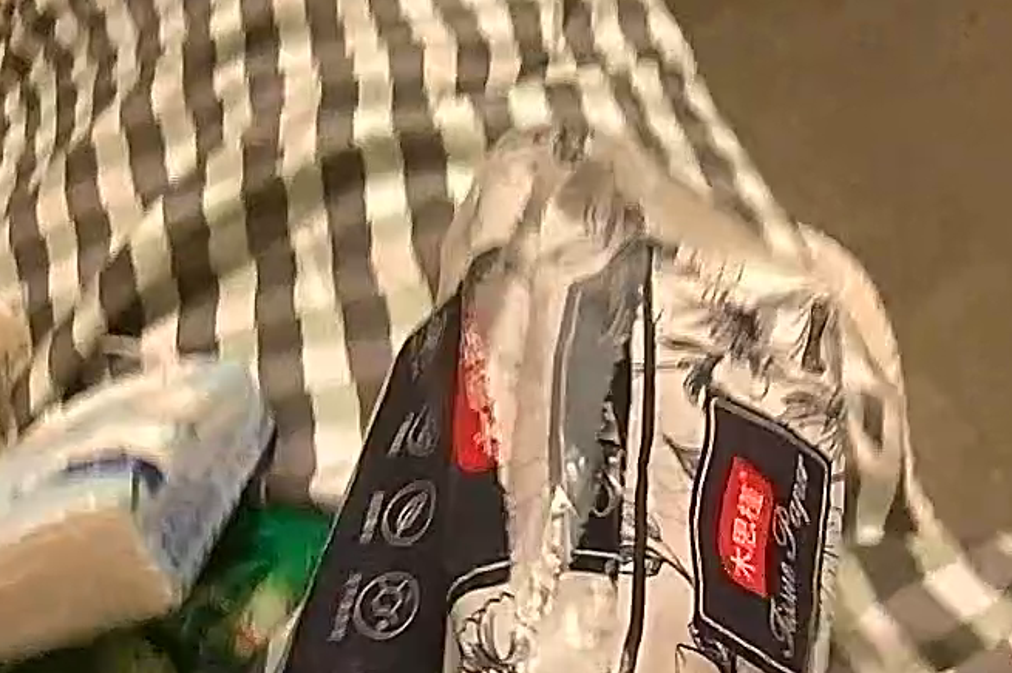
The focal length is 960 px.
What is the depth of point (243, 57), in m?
0.24
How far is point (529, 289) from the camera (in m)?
0.12
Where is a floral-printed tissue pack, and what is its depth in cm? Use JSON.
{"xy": [570, 595], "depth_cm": 10.0}
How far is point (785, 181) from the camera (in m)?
1.12
